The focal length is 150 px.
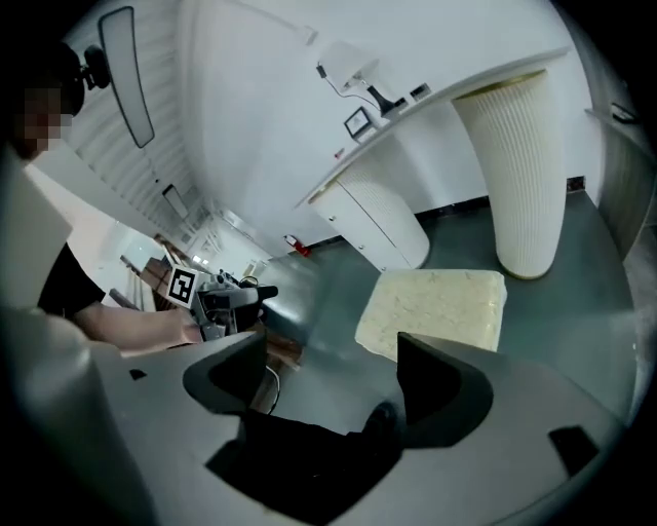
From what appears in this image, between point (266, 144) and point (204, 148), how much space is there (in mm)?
958

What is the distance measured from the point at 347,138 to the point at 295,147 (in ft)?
1.203

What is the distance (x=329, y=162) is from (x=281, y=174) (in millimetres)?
451

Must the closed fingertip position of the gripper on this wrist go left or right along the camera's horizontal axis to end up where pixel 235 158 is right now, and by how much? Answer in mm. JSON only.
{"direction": "left", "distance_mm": 838}

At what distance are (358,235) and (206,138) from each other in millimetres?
1706

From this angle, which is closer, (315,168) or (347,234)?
(347,234)

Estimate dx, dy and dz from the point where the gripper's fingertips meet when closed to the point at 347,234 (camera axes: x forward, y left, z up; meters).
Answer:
(0.490, -0.081, 0.156)

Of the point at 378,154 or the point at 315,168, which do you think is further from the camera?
the point at 315,168

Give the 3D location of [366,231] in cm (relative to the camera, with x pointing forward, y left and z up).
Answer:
(60.4, -15.4, 11.8)

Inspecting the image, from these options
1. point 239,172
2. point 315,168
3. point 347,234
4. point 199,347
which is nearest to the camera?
point 199,347

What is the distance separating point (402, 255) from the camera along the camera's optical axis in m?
0.679

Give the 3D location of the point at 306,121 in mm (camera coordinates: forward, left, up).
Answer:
(664, 118, 749)

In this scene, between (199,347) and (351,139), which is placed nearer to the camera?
(199,347)

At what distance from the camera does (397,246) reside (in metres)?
0.656

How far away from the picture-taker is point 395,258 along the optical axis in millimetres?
678

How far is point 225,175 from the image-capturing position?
4.627 ft

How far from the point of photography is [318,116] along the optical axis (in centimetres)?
61.8

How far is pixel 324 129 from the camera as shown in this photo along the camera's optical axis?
0.673 m

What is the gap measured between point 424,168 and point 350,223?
17.93 inches

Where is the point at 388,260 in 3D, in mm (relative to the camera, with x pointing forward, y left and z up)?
(677, -273, 3)

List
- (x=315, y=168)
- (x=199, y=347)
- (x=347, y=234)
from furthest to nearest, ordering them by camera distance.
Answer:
(x=315, y=168) → (x=347, y=234) → (x=199, y=347)

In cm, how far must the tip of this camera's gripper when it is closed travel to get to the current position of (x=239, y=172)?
171.8

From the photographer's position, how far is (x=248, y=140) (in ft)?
2.981

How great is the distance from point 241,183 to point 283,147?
823mm

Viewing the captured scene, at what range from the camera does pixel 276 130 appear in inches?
30.55

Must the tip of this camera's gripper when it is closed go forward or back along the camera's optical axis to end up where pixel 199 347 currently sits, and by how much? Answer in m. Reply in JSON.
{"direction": "back", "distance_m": 0.053}

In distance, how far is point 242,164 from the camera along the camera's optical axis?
3.838 ft
